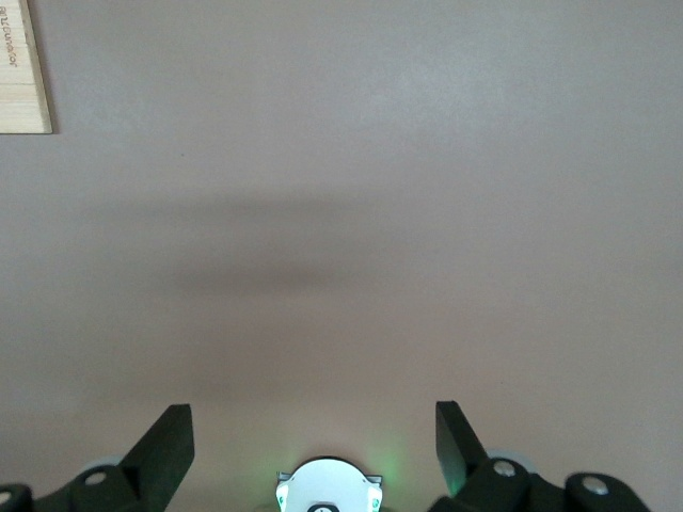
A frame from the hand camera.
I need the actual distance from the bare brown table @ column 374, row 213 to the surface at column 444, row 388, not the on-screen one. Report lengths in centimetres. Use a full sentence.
The actual distance between the bare brown table @ column 374, row 213 and the surface at column 444, row 388 is close to 31.4 centimetres.

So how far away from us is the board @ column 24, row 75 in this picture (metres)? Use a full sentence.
The estimated depth of the board @ column 24, row 75 from the camera is 0.552 metres.

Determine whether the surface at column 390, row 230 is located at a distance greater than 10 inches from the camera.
yes

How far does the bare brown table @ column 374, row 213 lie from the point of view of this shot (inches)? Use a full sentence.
The z-distance from the camera to the bare brown table @ column 374, row 213 is 23.7 inches.

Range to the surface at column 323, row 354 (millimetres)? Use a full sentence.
From the viewpoint of this photo, the surface at column 323, row 354 is 668 millimetres away.

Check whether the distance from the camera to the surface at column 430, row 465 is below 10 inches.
no

